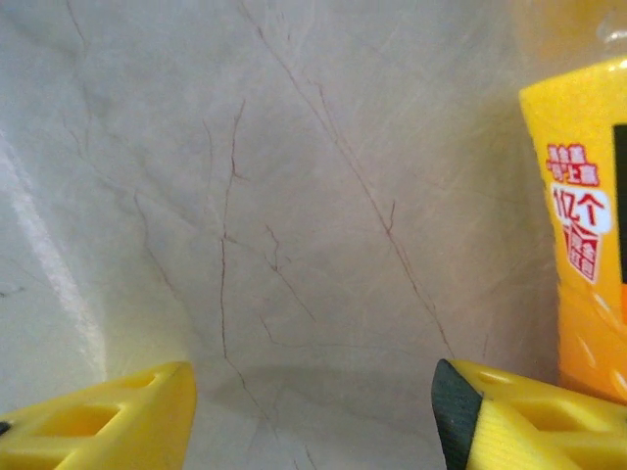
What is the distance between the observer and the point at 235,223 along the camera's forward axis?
8.8 centimetres

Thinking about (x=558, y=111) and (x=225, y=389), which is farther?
(x=225, y=389)

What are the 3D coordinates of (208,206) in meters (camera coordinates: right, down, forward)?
(-0.023, -0.007, 0.086)

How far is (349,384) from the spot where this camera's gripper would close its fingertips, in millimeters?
13

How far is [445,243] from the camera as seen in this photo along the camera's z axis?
9.7 cm

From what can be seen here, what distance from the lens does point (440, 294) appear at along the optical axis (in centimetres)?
10.0

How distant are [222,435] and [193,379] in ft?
0.062

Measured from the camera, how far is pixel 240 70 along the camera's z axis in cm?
8.2

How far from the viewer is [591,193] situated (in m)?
0.071

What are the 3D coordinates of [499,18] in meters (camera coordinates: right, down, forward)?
(0.044, -0.050, 0.087)

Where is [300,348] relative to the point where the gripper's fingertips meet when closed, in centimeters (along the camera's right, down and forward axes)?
(-0.4, -0.7, 0.4)

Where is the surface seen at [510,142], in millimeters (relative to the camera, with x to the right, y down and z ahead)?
(50, -23, 94)

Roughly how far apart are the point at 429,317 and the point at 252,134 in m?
0.064

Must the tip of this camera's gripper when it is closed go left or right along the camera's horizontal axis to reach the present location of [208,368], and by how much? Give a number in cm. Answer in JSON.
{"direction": "left", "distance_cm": 2.6}

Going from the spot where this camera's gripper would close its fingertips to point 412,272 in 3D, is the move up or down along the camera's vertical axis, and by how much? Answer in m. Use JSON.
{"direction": "up", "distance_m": 0.026}

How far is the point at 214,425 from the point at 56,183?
6.8 cm

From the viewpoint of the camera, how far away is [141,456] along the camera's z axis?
6.5 centimetres

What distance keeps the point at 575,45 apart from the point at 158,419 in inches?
4.88

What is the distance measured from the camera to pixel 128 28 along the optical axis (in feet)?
0.252

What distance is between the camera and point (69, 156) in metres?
0.080

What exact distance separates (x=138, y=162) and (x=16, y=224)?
29 millimetres

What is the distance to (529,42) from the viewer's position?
0.090m

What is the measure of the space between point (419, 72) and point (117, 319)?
89 mm
